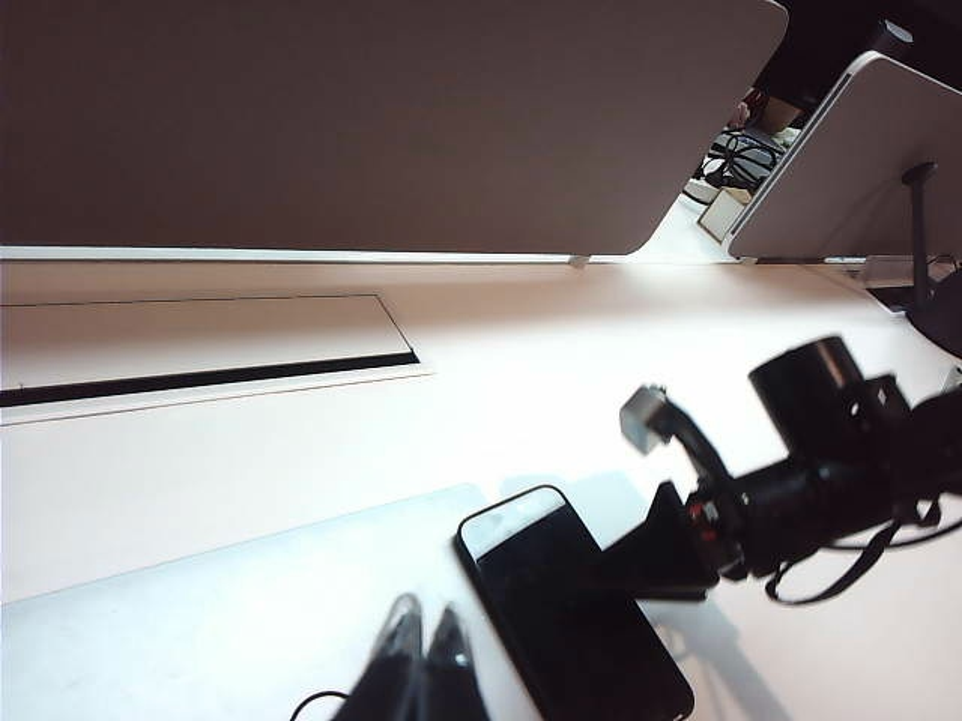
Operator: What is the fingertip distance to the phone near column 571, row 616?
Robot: 0.364 meters.
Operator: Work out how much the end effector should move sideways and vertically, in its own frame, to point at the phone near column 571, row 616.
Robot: 0.056 meters to the right, 0.271 meters down.
